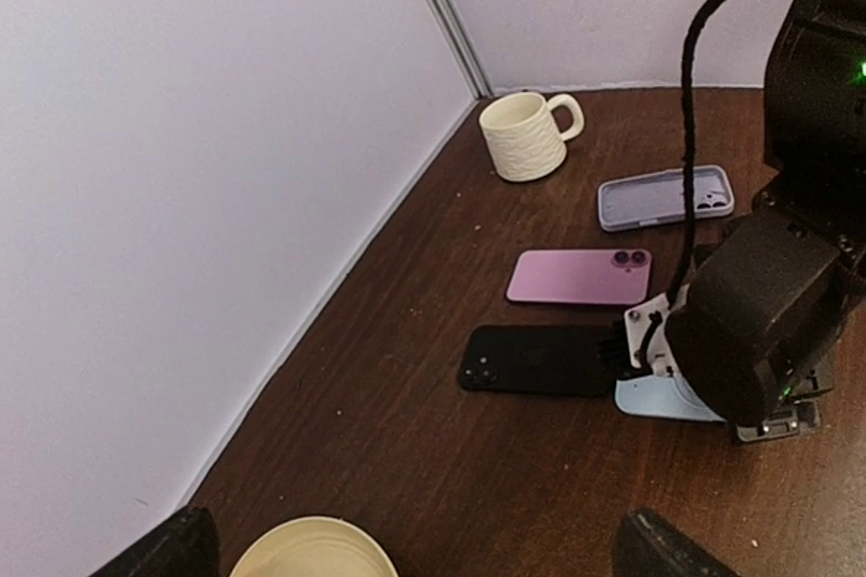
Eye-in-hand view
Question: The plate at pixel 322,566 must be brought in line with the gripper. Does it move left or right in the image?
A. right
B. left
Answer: A. right

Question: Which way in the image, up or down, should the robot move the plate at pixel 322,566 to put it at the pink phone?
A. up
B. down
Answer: A. up

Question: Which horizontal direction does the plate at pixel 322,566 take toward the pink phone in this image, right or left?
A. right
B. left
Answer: A. right

